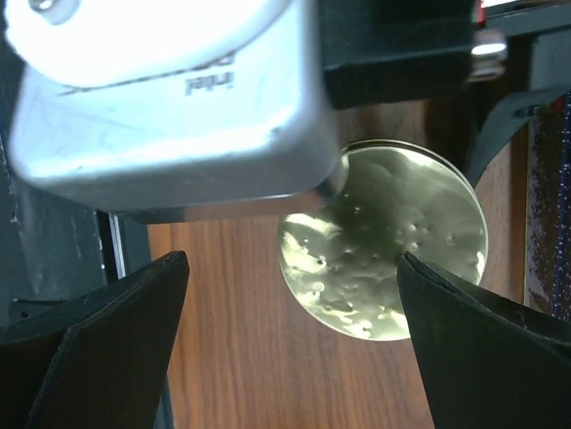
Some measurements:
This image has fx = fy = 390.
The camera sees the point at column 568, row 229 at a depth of 14.8 cm.
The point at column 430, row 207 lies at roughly 14.1 cm from the camera.
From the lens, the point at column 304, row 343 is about 24.7 cm away.
